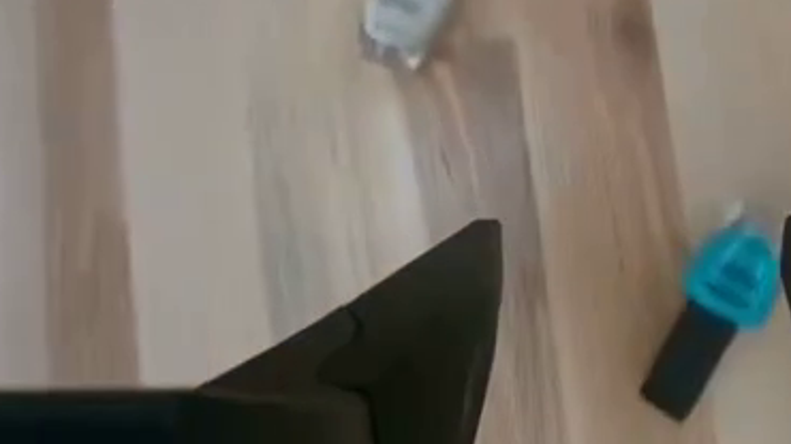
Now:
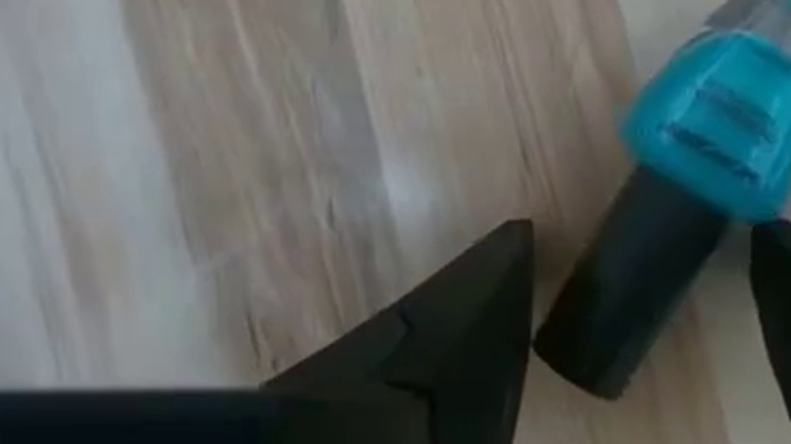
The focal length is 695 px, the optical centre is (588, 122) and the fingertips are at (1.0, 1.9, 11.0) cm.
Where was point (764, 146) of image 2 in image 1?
[754, 291]
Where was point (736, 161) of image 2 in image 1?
[740, 299]
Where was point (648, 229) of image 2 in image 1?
[695, 335]
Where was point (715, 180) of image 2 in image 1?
[728, 313]
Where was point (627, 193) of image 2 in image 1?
[683, 314]
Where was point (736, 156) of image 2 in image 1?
[740, 297]
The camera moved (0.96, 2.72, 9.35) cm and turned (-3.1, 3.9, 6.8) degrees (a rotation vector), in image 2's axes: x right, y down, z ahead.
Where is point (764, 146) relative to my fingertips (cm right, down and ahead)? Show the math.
Match in image 1: (754, 291)
Lens distortion: small
With the camera's turn undone = (754, 291) rotated by (3.1, -3.9, -6.8) degrees = (719, 232)
Disparity in y = 232 - 146 = 86 px
Pixels from centre = 232 - 122 = 110 px
Depth = (focal length · move down - pixels from centre · move ahead) / disparity = (695 · 2.72 - 110 · 9.35) / 86 = (1890.4 - 1028.5) / 86 = 861.9 / 86 = 10.0 cm
Right of the camera = (x - centre x) · depth / focal length = (764 - 588) · 10.0 / 695 = 2.5 cm
Down from the camera = (y - centre y) · depth / focal length = (146 - 122) · 10.0 / 695 = 0.3 cm
From the fingertips = (right, down, depth) - fingertips = (2.5, 0.3, 10.0) - (1.0, 1.9, 11.0) = (1.5, -1.6, -1.0) cm
Between the fingers? maybe
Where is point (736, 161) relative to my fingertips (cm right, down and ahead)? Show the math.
Match in image 1: (740, 299)
Lens distortion: small
With the camera's turn undone = (740, 299) rotated by (3.1, -3.9, -6.8) degrees = (707, 242)
Disparity in y = 242 - 161 = 81 px
Pixels from centre = 242 - 122 = 120 px
Depth = (focal length · move down - pixels from centre · move ahead) / disparity = (695 · 2.72 - 120 · 9.35) / 81 = (1890.4 - 1122) / 81 = 768.4 / 81 = 9.5 cm
Right of the camera = (x - centre x) · depth / focal length = (736 - 588) · 9.5 / 695 = 2.0 cm
Down from the camera = (y - centre y) · depth / focal length = (161 - 122) · 9.5 / 695 = 0.5 cm
From the fingertips = (right, down, depth) - fingertips = (2.0, 0.5, 9.5) - (1.0, 1.9, 11.0) = (1.0, -1.4, -1.5) cm
Between the fingers? maybe
